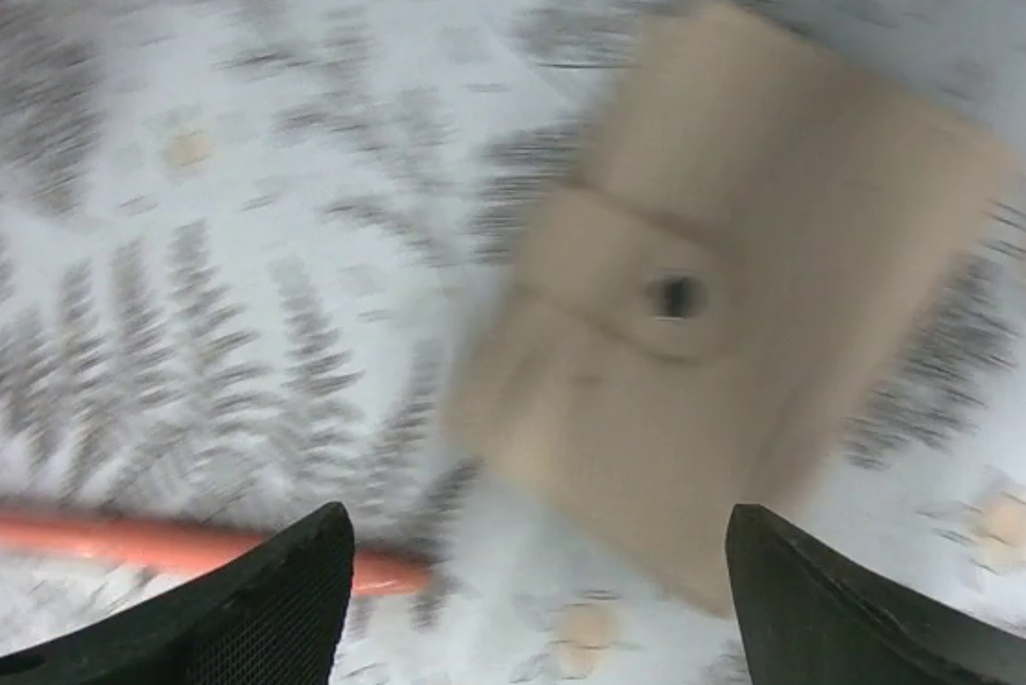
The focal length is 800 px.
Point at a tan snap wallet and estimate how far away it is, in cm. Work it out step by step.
Location: (753, 231)
Opposite edges: (574, 519), (850, 67)
Apparent span = √((850 - 574)² + (519 - 67)²) = 530 px
Physical span ≈ 10.4 cm
Depth = focal length · physical span / apparent span = 800 · 10.4 / 530 = 15.7 cm
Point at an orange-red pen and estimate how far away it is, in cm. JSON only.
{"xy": [172, 547], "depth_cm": 21.2}
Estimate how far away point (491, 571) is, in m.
0.194
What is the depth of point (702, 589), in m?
0.167
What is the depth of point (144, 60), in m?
0.203
